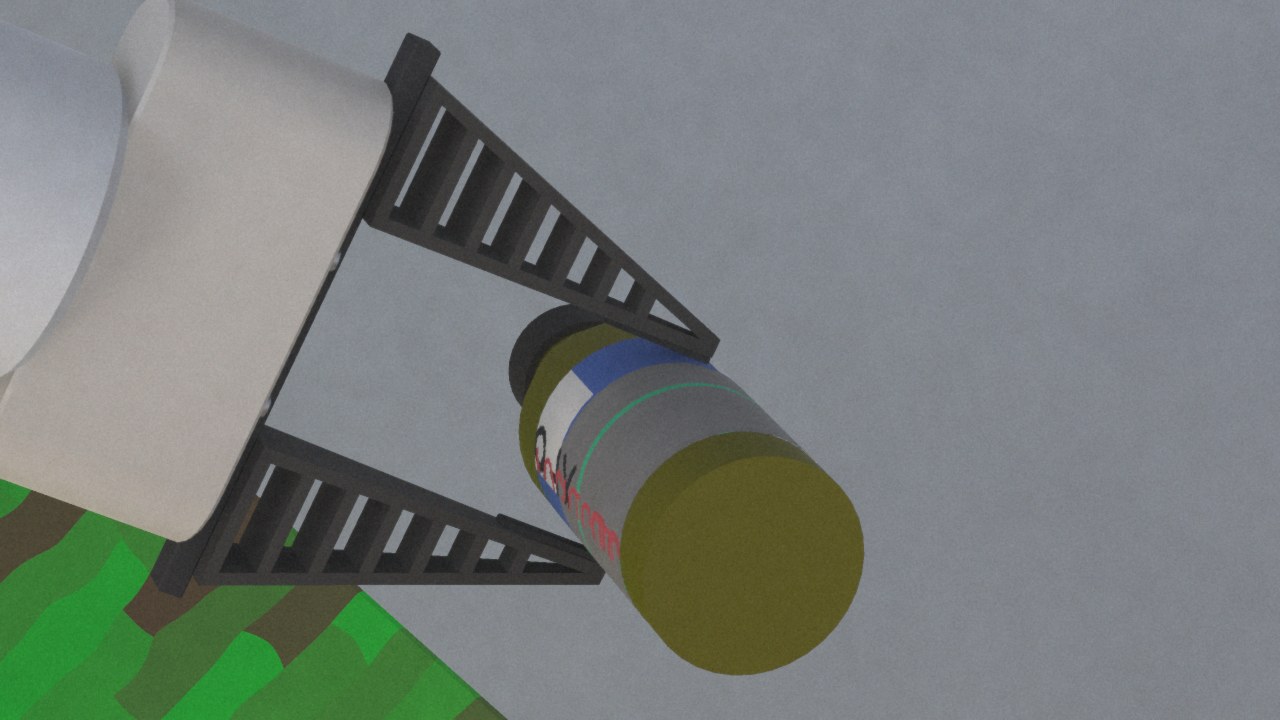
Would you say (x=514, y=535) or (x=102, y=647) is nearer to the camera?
(x=514, y=535)

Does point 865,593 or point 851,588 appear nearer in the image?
point 851,588

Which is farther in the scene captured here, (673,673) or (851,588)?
(673,673)

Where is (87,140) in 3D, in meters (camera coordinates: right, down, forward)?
(-0.108, -0.043, 0.810)

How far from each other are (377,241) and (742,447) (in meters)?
1.276

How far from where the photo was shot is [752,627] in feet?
2.778

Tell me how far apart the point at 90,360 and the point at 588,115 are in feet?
4.277

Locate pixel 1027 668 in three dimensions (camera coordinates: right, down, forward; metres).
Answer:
(0.189, 0.151, 2.016)

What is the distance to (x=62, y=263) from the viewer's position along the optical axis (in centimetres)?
80.7

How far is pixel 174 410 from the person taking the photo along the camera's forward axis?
2.767 feet

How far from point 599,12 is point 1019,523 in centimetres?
35.2

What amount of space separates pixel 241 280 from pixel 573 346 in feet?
0.317

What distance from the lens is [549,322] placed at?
0.945 meters

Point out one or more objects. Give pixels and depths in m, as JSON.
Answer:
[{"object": "bottle", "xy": [685, 494], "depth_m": 0.832}]

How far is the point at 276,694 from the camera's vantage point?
1.229m

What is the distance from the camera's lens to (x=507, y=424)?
2.065m

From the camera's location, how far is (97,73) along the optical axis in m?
0.825

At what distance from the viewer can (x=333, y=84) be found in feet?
2.750
